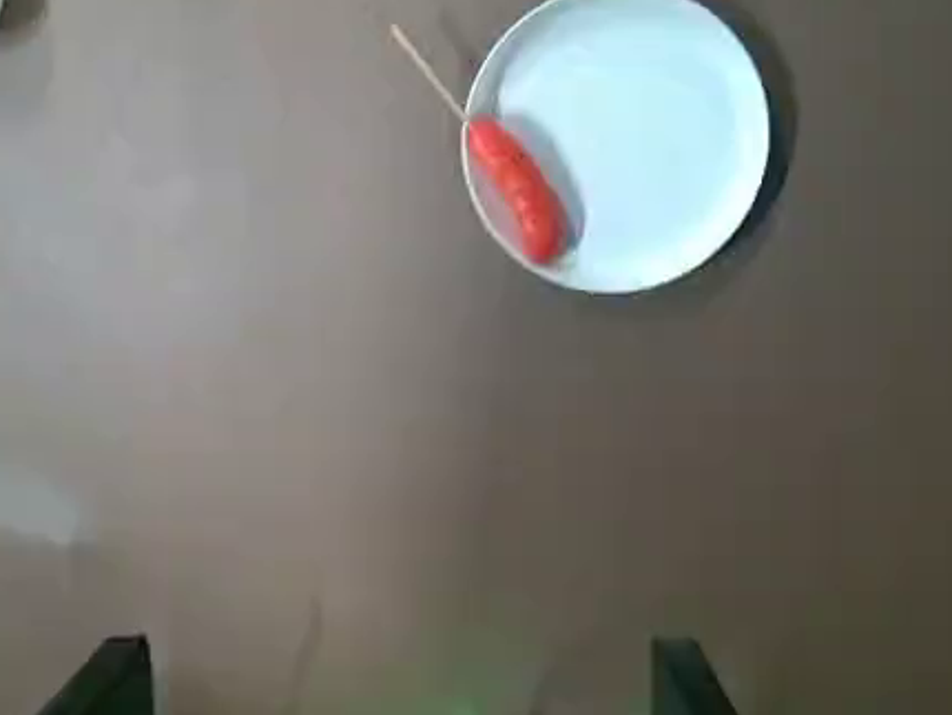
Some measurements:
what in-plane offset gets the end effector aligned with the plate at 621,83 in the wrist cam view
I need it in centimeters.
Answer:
right 10.9 / up 17.3
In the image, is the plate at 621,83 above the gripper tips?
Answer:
yes
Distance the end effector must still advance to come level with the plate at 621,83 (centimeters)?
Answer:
39.3
